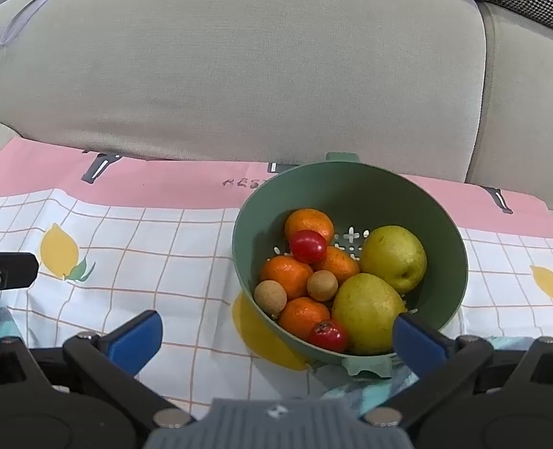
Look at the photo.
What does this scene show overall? A green colander bowl holds orange, red, tan and yellow-green round fruits. It sits on a white cloth with a grid pattern, lemon prints and a pink border, in front of a plain grey padded surface. Black gripper parts with blue pads are visible along the bottom.
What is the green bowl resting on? A patterned cloth
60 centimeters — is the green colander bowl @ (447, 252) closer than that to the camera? yes
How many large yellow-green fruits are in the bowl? Two
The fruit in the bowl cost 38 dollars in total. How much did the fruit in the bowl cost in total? 38 dollars
